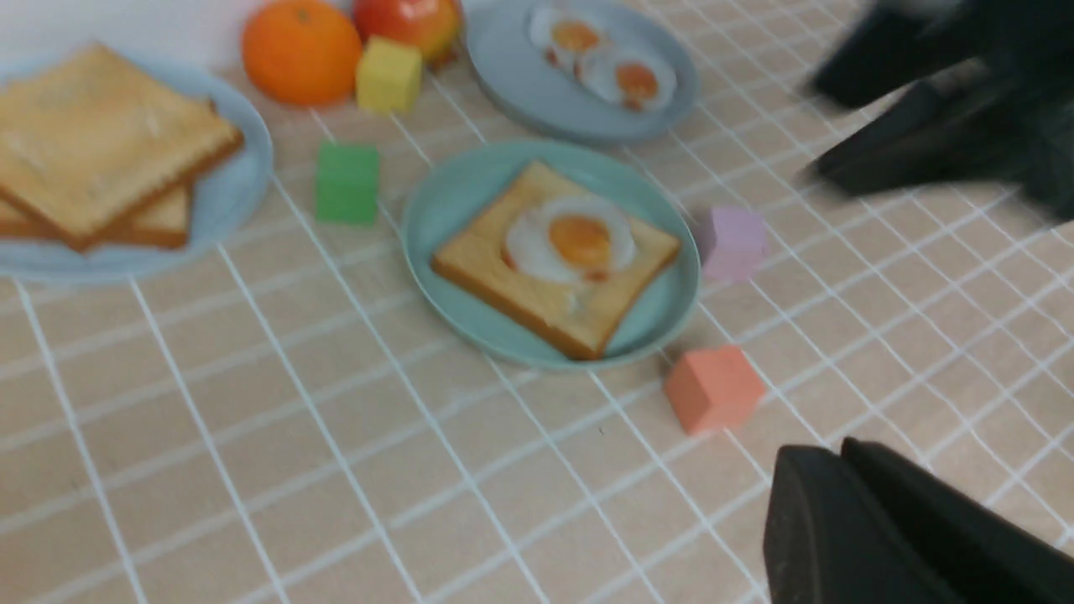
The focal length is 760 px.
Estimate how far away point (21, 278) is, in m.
0.392
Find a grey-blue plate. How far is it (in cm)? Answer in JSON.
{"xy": [512, 80], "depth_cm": 58.7}
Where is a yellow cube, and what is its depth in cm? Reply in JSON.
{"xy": [388, 75], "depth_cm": 51.0}
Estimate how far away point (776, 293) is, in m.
0.504
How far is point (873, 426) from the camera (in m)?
0.452
